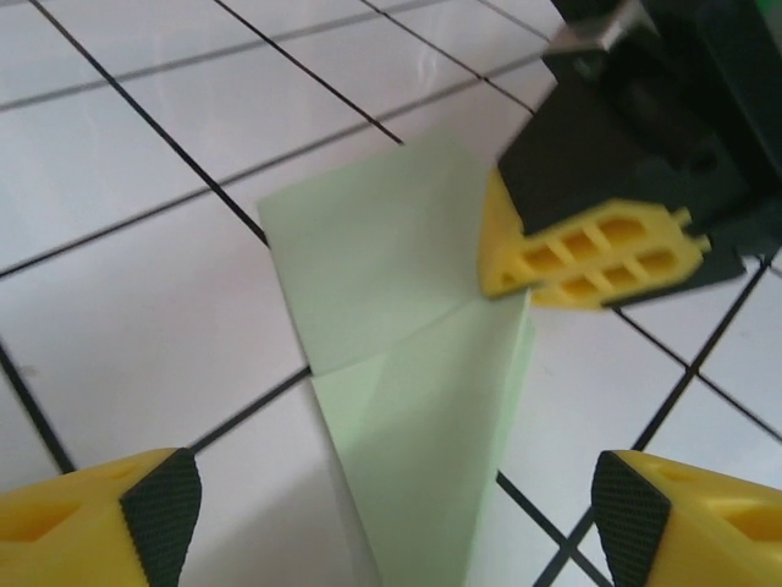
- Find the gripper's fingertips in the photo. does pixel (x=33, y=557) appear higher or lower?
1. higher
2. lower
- 2
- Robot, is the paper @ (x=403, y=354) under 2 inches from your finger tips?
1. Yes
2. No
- 2
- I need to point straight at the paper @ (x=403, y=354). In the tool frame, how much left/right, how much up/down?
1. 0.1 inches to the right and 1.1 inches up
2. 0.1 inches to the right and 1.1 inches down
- 2
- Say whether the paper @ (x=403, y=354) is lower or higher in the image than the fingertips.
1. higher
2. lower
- 1
